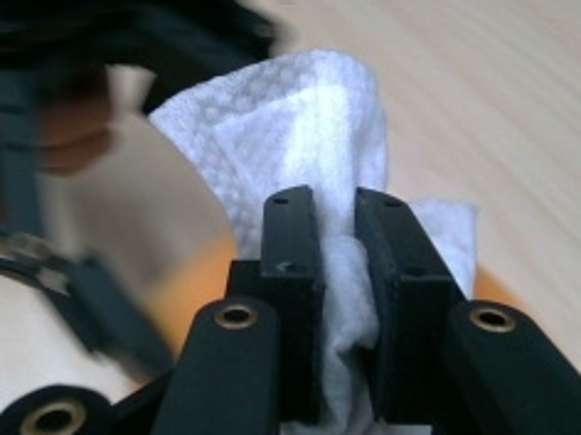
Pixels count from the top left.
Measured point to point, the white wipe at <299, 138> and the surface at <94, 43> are 7.1 cm apart.
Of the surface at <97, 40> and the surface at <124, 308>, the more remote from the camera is the surface at <97, 40>.
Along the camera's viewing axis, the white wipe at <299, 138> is 12.3 cm out.
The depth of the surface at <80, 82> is 17.5 cm.
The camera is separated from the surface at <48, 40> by 13.7 cm.
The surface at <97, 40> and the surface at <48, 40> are 1.5 cm apart.
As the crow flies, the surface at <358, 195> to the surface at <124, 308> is 5.8 cm.
